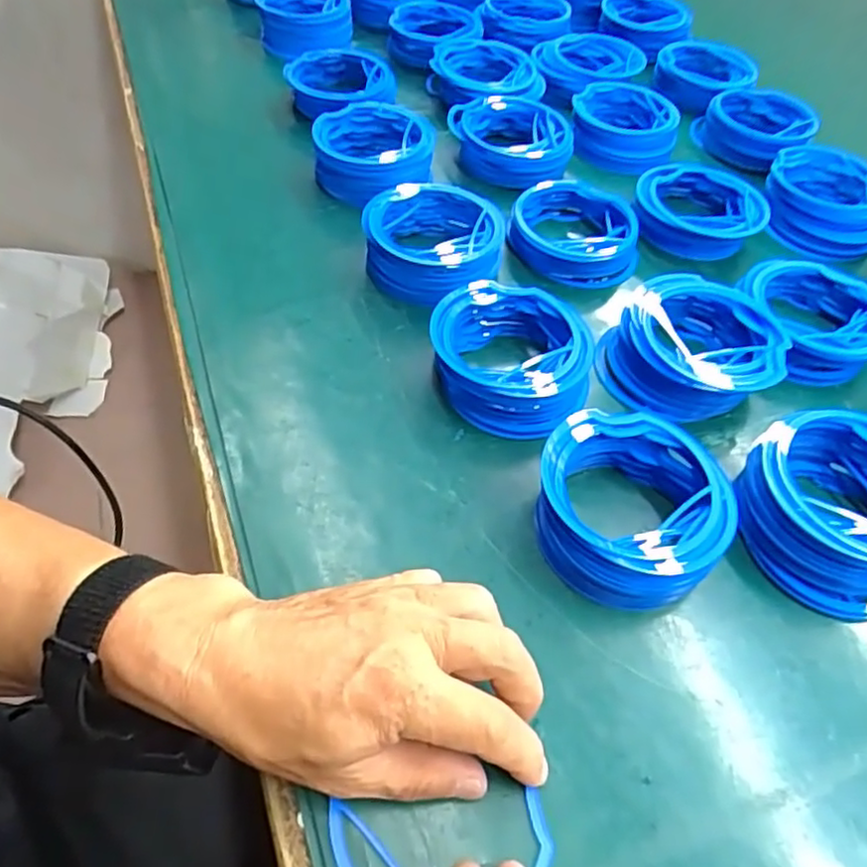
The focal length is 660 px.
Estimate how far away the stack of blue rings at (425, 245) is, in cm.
48.7
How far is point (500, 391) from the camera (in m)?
0.40
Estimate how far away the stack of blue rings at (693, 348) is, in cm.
43.7
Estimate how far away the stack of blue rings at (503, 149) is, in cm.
58.9
